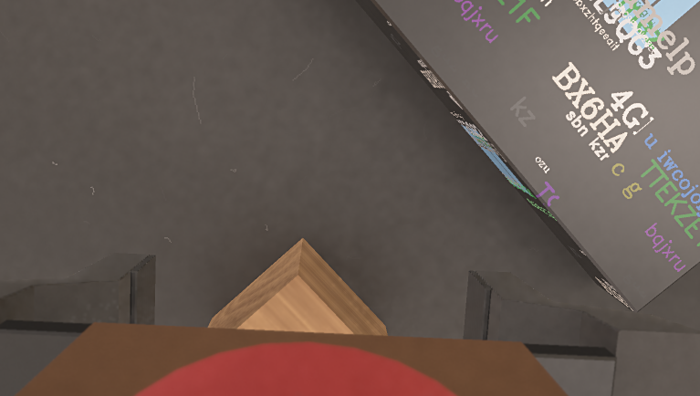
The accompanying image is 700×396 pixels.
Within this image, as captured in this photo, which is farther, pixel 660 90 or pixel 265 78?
pixel 265 78

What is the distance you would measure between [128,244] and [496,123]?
120mm

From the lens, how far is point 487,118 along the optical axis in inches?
6.97

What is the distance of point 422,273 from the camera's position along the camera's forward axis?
215 millimetres

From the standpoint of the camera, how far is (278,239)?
0.693 feet

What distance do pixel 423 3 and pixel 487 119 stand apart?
35 mm

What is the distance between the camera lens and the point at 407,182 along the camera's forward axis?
0.209 m

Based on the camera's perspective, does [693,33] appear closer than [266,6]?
Yes

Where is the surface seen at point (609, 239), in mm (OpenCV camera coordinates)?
(72, 12, 185)

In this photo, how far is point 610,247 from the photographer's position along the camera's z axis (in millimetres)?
185

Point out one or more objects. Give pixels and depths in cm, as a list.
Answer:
- box (583, 107): 17.8 cm

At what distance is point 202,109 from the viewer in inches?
7.98

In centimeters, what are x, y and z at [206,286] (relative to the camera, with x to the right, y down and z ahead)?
(-4.7, 2.9, 21.3)

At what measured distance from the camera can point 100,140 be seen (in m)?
0.203

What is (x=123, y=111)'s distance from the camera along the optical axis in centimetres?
20.2

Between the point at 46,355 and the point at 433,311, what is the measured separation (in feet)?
0.439

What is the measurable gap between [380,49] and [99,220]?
103 mm
